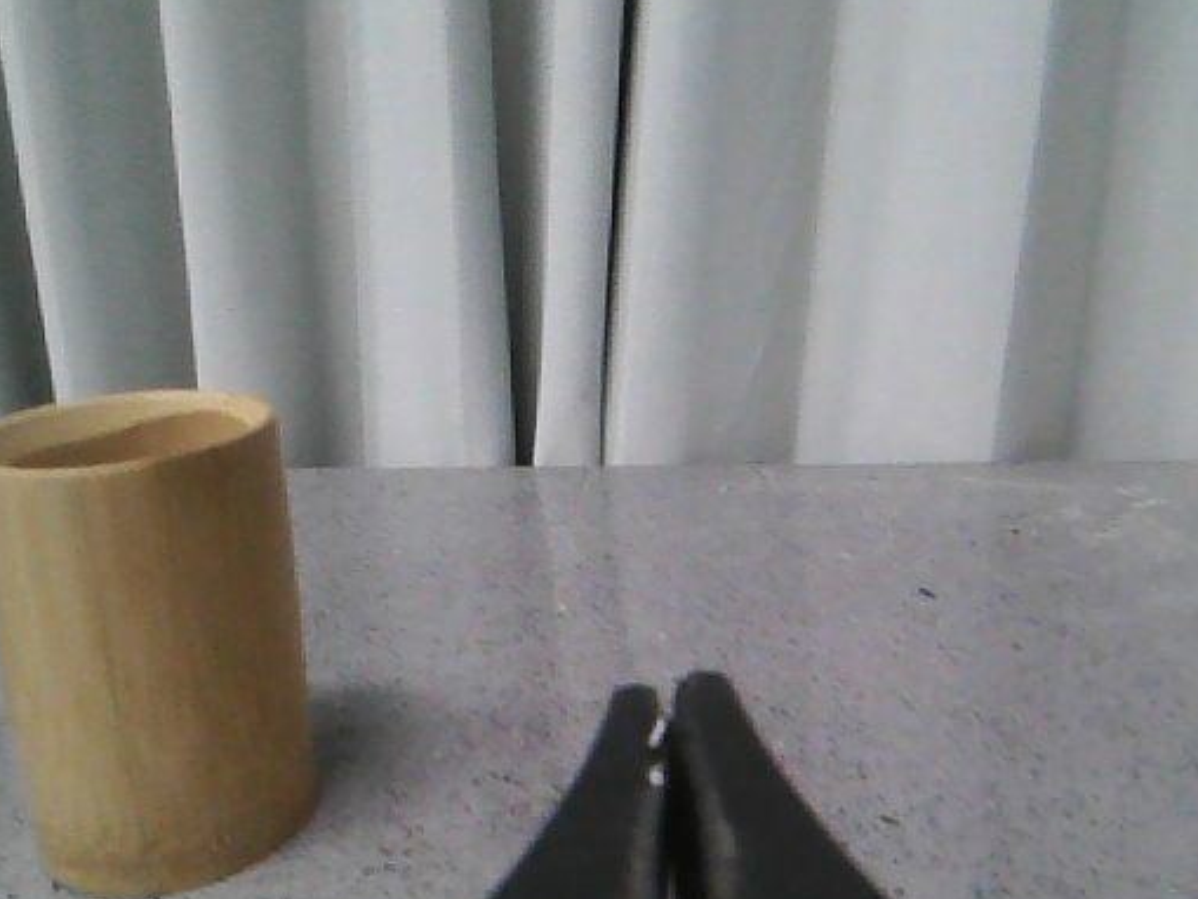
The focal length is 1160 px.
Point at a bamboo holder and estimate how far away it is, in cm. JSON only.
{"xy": [130, 514], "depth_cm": 29.8}
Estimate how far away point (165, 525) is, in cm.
30.5
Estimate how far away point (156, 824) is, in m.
0.328
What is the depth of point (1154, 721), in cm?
41.2
